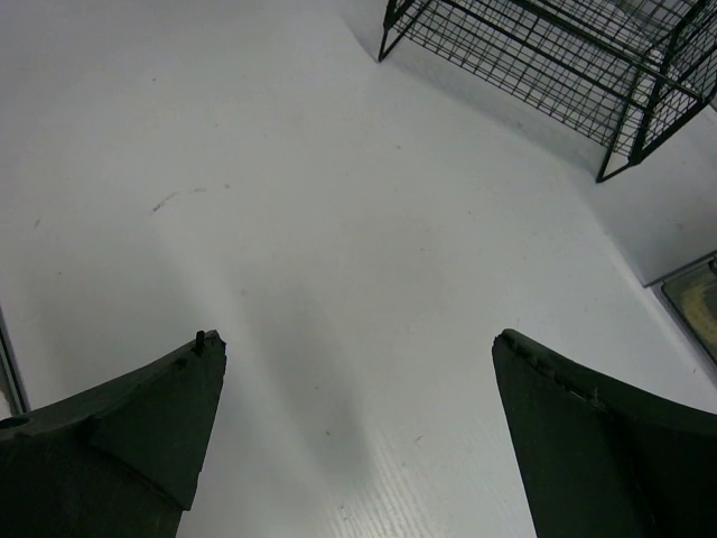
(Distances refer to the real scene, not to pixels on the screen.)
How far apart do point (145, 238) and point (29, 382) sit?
116 mm

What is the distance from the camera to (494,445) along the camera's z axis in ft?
1.01

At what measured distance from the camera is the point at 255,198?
0.35m

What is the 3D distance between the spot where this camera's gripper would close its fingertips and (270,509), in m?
0.18

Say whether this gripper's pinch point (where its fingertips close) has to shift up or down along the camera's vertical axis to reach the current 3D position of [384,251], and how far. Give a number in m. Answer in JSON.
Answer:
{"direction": "up", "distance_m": 0.040}

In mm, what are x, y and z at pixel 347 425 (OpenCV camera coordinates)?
(-5, 102, 298)

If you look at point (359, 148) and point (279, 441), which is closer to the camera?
point (279, 441)

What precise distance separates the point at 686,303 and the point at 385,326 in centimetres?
24.5

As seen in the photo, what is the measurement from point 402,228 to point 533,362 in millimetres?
258

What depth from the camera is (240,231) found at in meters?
0.34

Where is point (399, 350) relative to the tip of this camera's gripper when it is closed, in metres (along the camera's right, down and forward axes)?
(0.034, 0.033, 0.176)

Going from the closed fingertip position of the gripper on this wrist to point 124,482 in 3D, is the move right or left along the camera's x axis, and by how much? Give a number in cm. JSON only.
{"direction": "left", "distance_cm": 4.3}

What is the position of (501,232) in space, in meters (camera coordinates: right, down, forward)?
(0.125, -0.034, 0.378)

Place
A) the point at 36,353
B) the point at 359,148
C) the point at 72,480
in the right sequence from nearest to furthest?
the point at 72,480 → the point at 36,353 → the point at 359,148

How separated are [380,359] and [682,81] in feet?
1.18

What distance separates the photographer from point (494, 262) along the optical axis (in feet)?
1.20

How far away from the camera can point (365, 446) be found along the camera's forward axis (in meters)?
0.29

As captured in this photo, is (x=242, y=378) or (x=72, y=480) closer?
(x=72, y=480)

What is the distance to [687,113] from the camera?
12.82 inches

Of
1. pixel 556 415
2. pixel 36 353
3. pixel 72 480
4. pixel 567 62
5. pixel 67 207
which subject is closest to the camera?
pixel 72 480

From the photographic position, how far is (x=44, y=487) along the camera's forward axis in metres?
0.07

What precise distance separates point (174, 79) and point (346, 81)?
0.15 m

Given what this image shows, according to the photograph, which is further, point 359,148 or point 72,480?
point 359,148

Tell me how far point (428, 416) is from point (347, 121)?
0.26 m

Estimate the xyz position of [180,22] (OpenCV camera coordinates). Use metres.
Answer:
(-0.162, -0.234, 0.417)

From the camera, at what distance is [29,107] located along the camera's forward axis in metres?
0.35

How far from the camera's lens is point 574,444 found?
9.3 cm
